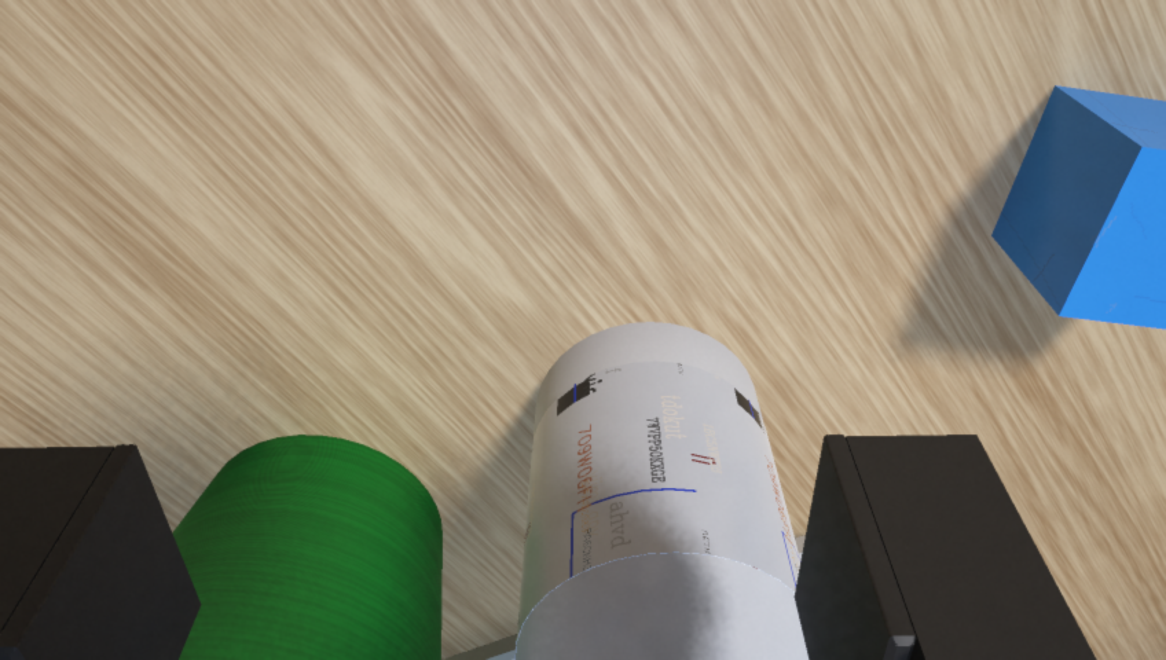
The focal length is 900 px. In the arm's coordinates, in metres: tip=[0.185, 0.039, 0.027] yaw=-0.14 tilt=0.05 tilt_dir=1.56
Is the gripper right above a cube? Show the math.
Cube: pixel (1093, 208)
Going straight down, the gripper lands at: (537, 147)
Error right in the image: about 0.093 m
Error up in the image: about -0.002 m
Image right, in the arm's axes = (cos(yaw), sin(yaw)) = (cos(-0.14), sin(-0.14)) = (0.990, -0.140)
Image up, in the arm's axes = (-sin(yaw), cos(yaw)) = (0.140, 0.990)
Move = error right * image right + error up * image up = 0.093 * (0.990, -0.140) + (-0.002) * (0.140, 0.990) = (0.092, -0.015) m
Goal = tip + move = (0.185, 0.039) + (0.092, -0.015) = (0.277, 0.024) m
Length of the move = sqrt(0.092^2 + (-0.015)^2) = 0.093 m
Lined up (within 0.02 m)? 0.093 >= 0.02, so no
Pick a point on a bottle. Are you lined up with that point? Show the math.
Bottle: pixel (655, 508)
Going straight down, the gripper lands at: (537, 147)
Error right in the image: about 0.020 m
Error up in the image: about -0.040 m
Image right, in the arm's axes = (cos(yaw), sin(yaw)) = (cos(-0.14), sin(-0.14)) = (0.990, -0.140)
Image up, in the arm's axes = (-sin(yaw), cos(yaw)) = (0.140, 0.990)
Move = error right * image right + error up * image up = 0.020 * (0.990, -0.140) + (-0.040) * (0.140, 0.990) = (0.014, -0.042) m
Goal = tip + move = (0.185, 0.039) + (0.014, -0.042) = (0.199, -0.003) m
Length of the move = sqrt(0.014^2 + (-0.042)^2) = 0.044 m
Lined up (within 0.02 m)? 0.044 >= 0.02, so no
